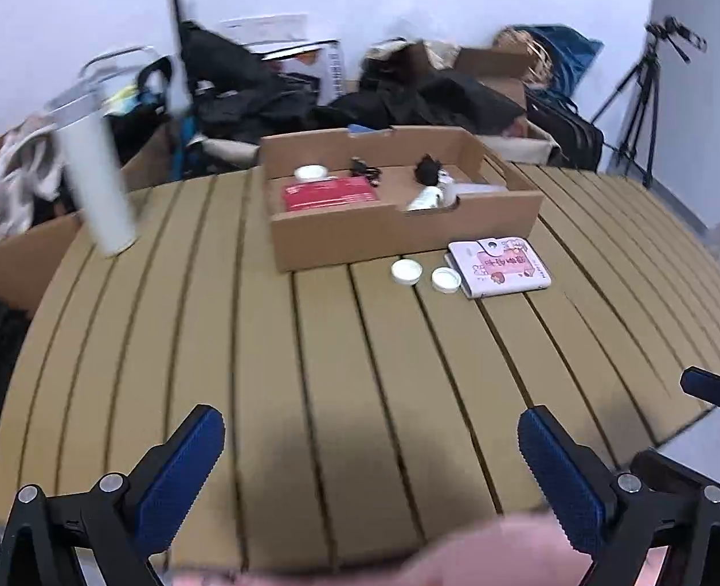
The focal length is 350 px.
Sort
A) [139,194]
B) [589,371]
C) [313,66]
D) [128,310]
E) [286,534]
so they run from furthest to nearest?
1. [313,66]
2. [139,194]
3. [128,310]
4. [589,371]
5. [286,534]

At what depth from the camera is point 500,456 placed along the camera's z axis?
0.224 metres

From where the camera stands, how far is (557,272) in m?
0.371

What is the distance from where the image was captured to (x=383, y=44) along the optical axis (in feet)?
2.428

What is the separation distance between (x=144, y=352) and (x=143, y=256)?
14.8 cm

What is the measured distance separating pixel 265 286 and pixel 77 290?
25.2 cm

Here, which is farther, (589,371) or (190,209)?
(190,209)

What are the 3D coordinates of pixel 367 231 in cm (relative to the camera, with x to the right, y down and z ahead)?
(0.7, -6.0, 33.6)

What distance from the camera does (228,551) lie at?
171 millimetres

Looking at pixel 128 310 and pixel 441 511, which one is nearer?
pixel 441 511

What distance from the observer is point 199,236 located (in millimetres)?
394

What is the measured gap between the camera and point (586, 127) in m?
0.773

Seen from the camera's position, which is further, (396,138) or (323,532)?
(396,138)

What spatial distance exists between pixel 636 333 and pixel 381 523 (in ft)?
1.106

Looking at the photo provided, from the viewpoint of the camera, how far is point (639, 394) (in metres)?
0.253

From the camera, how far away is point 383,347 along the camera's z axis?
0.956 feet

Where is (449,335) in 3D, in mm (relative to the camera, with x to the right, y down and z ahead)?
(78, 37, 302)

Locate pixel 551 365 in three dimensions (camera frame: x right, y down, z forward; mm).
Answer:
(172, 64, 280)

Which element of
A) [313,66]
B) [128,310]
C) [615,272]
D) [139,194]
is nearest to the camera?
[128,310]

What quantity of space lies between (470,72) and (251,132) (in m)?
0.474

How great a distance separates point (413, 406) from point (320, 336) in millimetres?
98

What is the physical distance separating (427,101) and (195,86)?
1.703ft

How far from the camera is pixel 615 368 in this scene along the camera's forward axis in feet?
0.906
